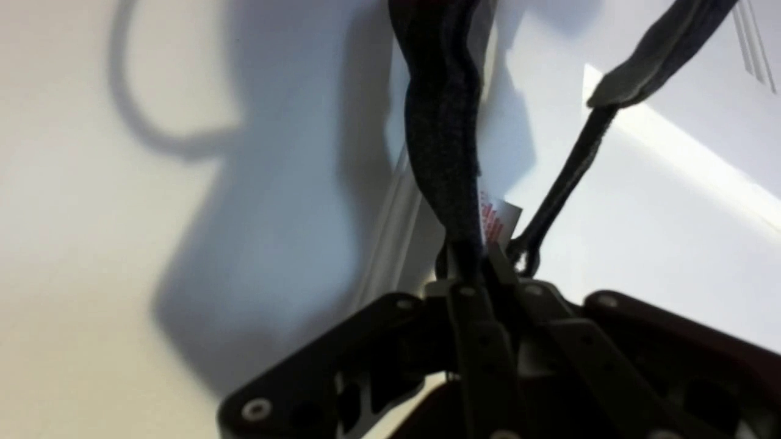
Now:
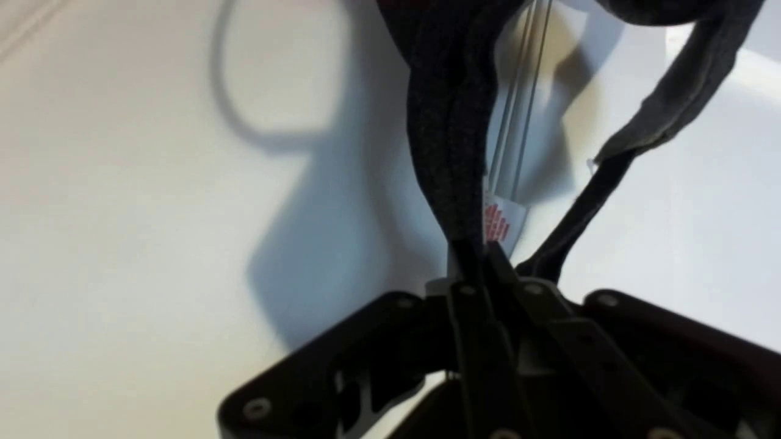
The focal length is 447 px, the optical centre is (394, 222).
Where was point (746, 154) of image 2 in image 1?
[644, 225]
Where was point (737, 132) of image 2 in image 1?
[639, 201]
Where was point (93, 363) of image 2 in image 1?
out of view
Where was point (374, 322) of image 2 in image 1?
on the gripper
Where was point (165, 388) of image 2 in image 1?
out of view
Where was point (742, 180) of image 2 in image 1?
[637, 252]
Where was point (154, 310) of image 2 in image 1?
out of view
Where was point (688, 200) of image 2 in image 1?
[586, 273]
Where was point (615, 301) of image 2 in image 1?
on the gripper
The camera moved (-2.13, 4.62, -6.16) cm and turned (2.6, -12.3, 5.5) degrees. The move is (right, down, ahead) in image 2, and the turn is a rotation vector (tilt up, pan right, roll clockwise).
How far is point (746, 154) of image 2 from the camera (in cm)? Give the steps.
In image 1: (644, 225)
Lens distortion: small
With the camera's turn undone = (644, 225) rotated by (-2.6, 12.3, -5.5) degrees = (790, 214)
Shift in y = 214 − 154 = 60 px
Pixels from centre = 214 − 222 = -8 px
Depth = (focal length × move down − pixels from centre × move ahead) ÷ shift = (447 × 4.62 − (-8) × (-6.16)) ÷ 60 = (2065.14 − 49.28) ÷ 60 = 2015.86 ÷ 60 = 33.6 cm
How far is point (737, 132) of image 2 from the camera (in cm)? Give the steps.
In image 1: (639, 201)
Lens distortion: small
With the camera's turn undone = (639, 201) rotated by (-2.6, 12.3, -5.5) degrees = (779, 187)
Shift in y = 187 − 132 = 55 px
Pixels from centre = 187 − 222 = -35 px
Depth = (focal length × move down − pixels from centre × move ahead) ÷ shift = (447 × 4.62 − (-35) × (-6.16)) ÷ 55 = (2065.14 − 215.6) ÷ 55 = 1849.54 ÷ 55 = 33.6 cm
